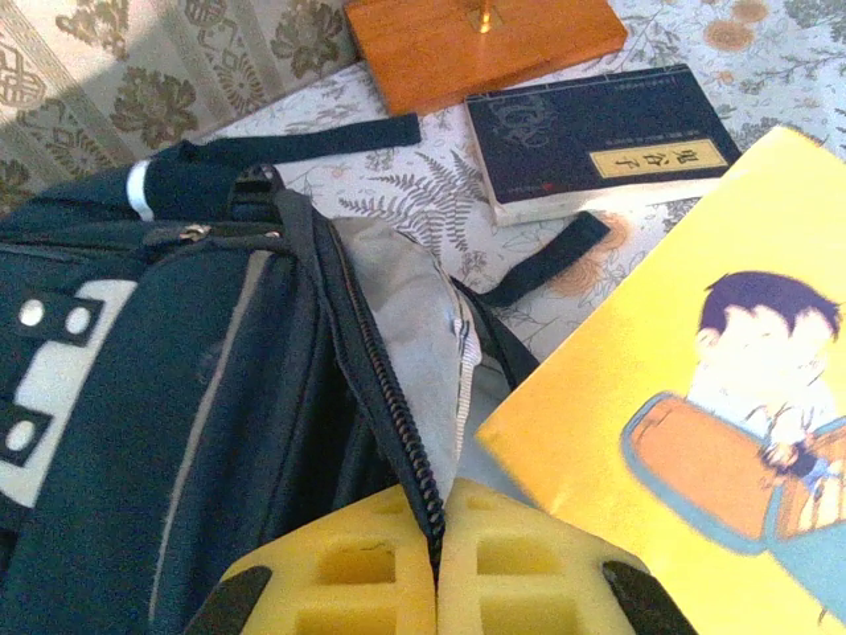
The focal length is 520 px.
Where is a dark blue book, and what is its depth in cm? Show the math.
Position in the image: (595, 131)
Endpoints: (480, 161), (721, 125)
Size in the image = √((721 - 480)² + (161 - 125)²) = 244 px
Actual size ≈ 18.6 cm
Depth = focal length × actual size / size in the image = 520 × 18.6 / 244 = 39.6 cm
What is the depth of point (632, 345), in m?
0.176
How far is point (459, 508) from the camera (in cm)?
7.9
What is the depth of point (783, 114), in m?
0.399
